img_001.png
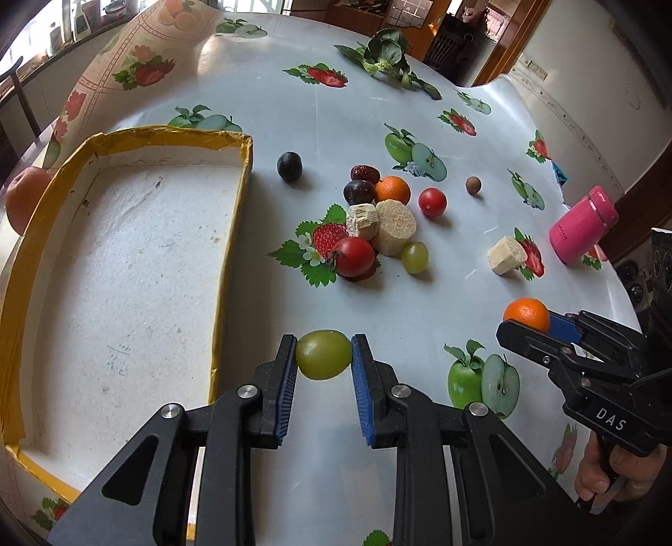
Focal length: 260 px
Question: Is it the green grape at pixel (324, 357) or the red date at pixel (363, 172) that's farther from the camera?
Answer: The red date.

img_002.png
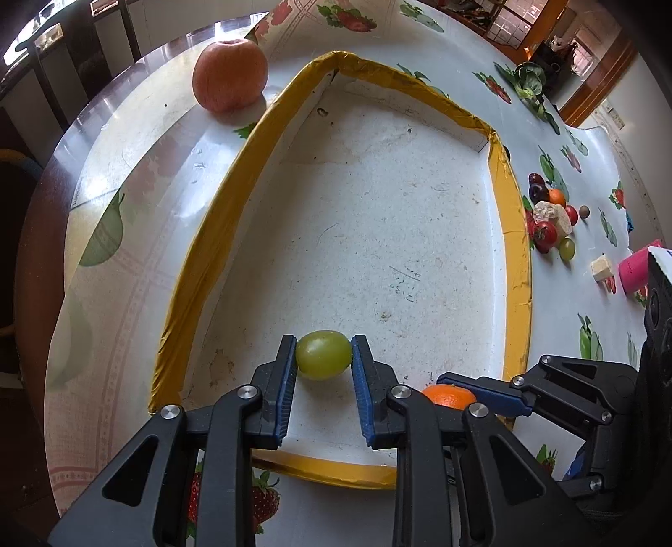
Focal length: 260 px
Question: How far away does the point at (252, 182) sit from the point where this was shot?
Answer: 5.3 inches.

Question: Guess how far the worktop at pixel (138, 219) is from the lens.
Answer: 5.0 inches.

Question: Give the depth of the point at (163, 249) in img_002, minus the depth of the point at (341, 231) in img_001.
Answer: -3.1 inches.

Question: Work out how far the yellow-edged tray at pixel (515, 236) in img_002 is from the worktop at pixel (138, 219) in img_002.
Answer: 10.3 inches.

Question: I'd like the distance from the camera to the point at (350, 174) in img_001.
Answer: 9.4 inches.

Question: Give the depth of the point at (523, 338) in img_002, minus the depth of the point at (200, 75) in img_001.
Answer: -4.4 inches.

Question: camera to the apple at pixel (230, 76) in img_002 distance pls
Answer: 5.9 inches.

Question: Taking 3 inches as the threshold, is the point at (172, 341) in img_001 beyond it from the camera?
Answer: Yes.

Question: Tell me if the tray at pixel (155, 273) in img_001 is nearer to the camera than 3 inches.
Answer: No.

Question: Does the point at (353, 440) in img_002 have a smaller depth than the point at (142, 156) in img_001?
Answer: Yes.

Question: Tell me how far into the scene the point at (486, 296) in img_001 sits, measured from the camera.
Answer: 8.5 inches.

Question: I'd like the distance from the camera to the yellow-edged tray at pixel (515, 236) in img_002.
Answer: 6.1 inches.

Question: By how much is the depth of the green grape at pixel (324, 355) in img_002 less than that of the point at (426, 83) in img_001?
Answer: 10.4 inches.

